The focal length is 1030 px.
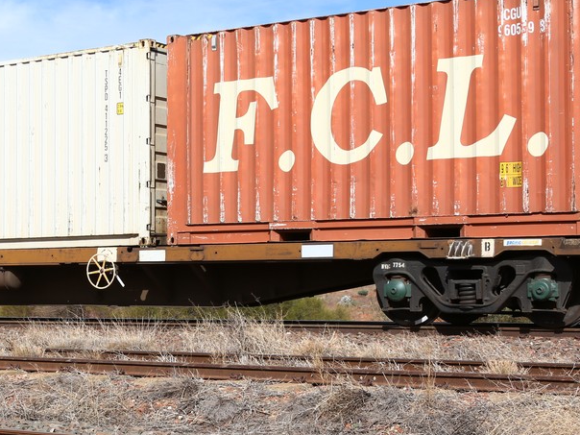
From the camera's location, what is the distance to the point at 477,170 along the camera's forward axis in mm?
11729

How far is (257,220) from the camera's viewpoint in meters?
12.7

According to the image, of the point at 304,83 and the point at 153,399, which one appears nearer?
the point at 153,399

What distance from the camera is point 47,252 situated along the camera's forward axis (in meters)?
13.8

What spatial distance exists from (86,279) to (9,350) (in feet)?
10.4

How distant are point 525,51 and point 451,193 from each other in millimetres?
1711

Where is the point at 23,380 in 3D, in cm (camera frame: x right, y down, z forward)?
(-244, 150, 923)

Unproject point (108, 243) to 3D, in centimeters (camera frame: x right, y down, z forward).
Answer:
(-240, 34, 1347)

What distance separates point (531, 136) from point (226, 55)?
3.87 meters

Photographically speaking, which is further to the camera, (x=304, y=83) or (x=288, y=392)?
(x=304, y=83)

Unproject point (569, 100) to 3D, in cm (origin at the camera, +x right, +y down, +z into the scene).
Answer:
(294, -124, 1138)

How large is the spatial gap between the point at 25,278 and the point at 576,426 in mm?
10031

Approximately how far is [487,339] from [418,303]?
950 millimetres

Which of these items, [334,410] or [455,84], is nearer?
[334,410]

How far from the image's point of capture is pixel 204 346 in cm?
1175

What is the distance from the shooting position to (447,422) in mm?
6964

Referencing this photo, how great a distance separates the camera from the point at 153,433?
6.88 metres

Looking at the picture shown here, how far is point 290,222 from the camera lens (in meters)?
12.5

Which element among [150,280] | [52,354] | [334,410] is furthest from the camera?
[150,280]

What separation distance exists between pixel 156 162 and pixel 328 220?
8.14ft

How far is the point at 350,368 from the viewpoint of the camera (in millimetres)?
9350

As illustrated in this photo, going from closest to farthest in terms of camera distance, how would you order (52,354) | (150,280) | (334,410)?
1. (334,410)
2. (52,354)
3. (150,280)

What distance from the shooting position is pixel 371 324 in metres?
13.9
